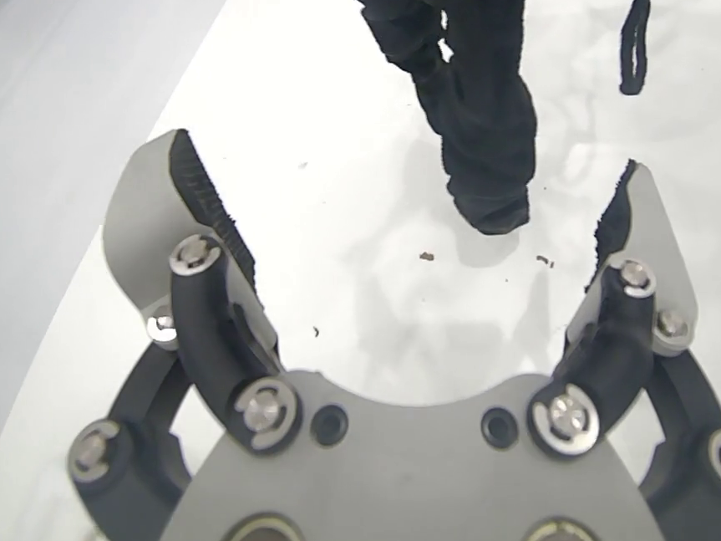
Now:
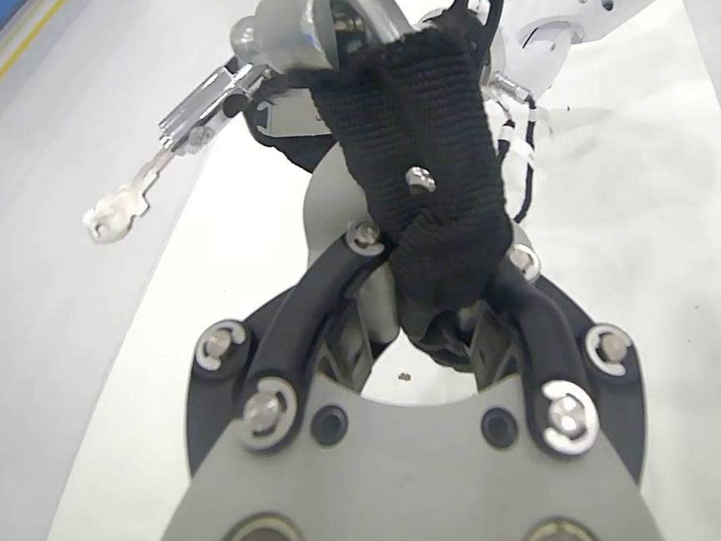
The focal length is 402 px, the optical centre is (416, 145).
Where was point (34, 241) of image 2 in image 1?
[34, 135]
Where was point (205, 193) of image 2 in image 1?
[205, 56]
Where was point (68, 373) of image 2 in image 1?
[65, 264]
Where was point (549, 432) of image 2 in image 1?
on the gripper
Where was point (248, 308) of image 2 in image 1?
[248, 176]
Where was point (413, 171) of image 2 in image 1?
moved
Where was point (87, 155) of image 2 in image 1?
[89, 52]
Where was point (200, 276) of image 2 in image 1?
[195, 140]
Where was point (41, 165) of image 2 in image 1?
[42, 60]
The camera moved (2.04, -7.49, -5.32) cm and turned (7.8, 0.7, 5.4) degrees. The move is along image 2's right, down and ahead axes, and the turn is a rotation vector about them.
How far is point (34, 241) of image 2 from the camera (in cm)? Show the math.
Match in image 1: (34, 135)
Lens distortion: too large to triangulate
Depth ≈ 139.6 cm
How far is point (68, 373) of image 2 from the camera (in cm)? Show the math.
Match in image 1: (65, 264)
Lens distortion: too large to triangulate
Depth ≈ 109.3 cm
